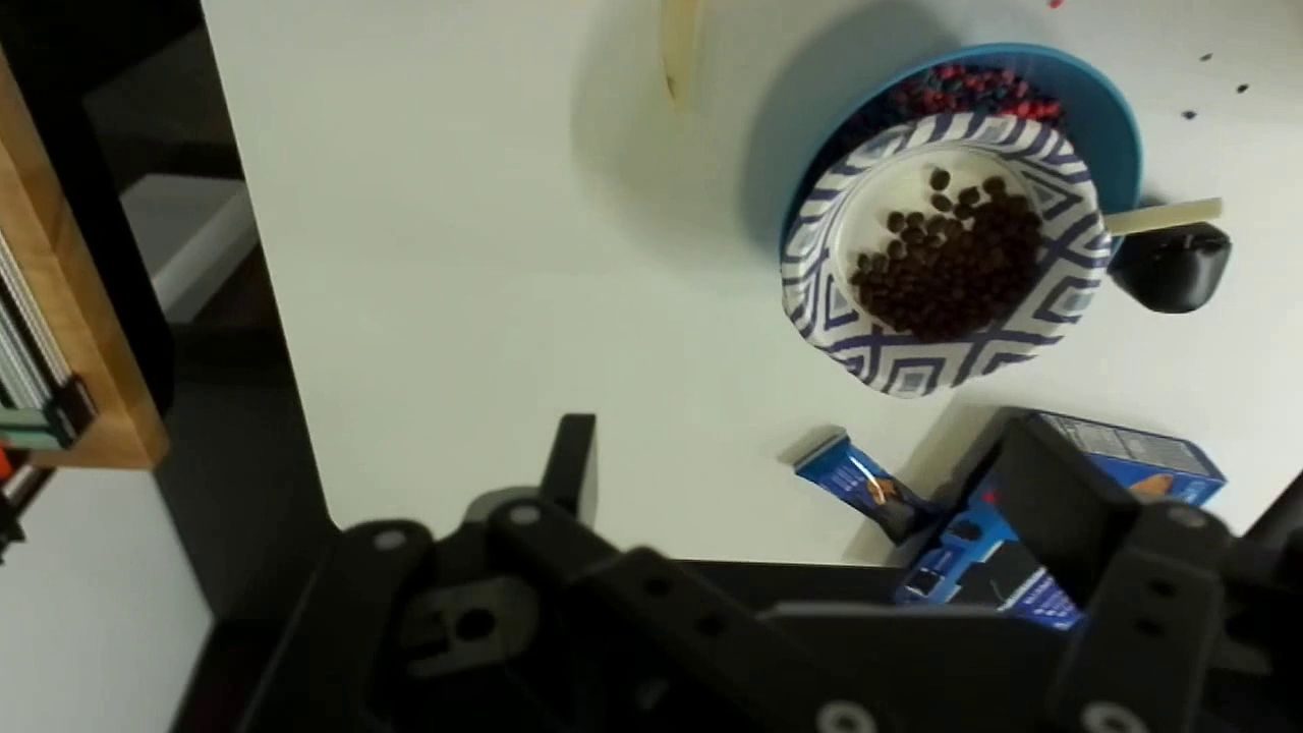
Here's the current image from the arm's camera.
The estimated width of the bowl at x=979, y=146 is 15.9 centimetres.
